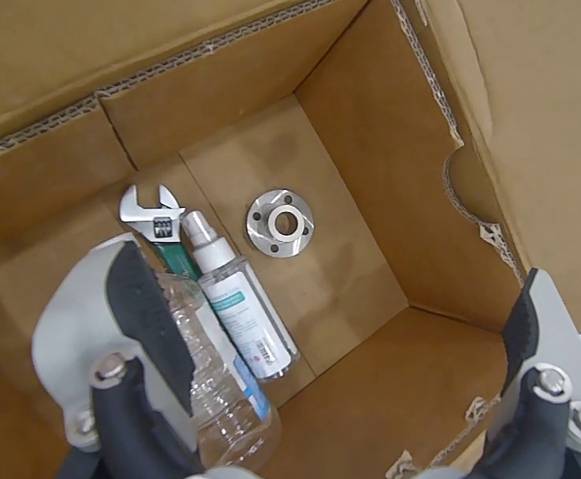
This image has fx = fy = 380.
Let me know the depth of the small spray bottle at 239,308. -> approximately 27 cm
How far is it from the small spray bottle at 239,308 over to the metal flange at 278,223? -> approximately 8 cm
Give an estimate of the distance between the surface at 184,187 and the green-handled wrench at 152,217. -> approximately 3 cm
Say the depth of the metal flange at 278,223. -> approximately 31 cm
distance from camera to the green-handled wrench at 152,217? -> approximately 28 cm
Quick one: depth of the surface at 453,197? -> approximately 22 cm
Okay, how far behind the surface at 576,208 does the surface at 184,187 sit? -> approximately 11 cm
